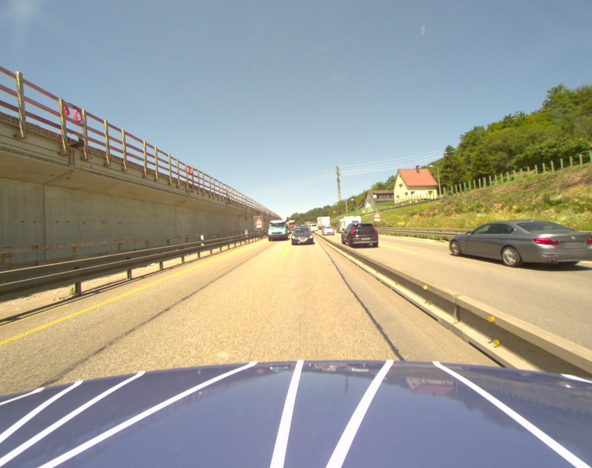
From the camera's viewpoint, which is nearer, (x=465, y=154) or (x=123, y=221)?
(x=123, y=221)

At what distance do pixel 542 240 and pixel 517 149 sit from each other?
63.9m

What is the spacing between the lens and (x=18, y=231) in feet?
29.2

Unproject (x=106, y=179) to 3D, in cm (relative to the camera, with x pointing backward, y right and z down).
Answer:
(-1154, -817, -235)

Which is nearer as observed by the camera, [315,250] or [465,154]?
[315,250]

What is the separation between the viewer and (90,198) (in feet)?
39.0

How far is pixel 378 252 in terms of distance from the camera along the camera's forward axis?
47.4 feet

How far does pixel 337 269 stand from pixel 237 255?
7.97m

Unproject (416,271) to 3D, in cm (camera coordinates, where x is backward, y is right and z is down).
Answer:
(-865, 397, 123)

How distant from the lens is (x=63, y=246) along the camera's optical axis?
10497 mm

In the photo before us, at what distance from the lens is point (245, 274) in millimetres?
9465

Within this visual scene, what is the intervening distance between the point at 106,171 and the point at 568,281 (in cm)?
1632

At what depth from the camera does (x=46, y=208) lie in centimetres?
987

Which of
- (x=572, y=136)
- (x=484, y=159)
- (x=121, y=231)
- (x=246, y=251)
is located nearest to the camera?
(x=121, y=231)

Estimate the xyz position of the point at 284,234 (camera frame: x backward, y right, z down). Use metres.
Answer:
(-28.39, -1.17, 0.02)

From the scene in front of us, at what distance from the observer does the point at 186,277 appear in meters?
9.42

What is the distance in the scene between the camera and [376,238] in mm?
14578

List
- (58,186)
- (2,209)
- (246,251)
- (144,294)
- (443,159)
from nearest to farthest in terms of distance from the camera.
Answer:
1. (144,294)
2. (2,209)
3. (58,186)
4. (246,251)
5. (443,159)

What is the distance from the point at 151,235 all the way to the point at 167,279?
28.3 feet

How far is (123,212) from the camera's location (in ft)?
46.0

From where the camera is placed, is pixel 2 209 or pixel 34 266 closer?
pixel 34 266

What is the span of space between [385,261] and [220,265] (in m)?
7.34

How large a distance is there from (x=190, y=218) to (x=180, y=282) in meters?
14.8
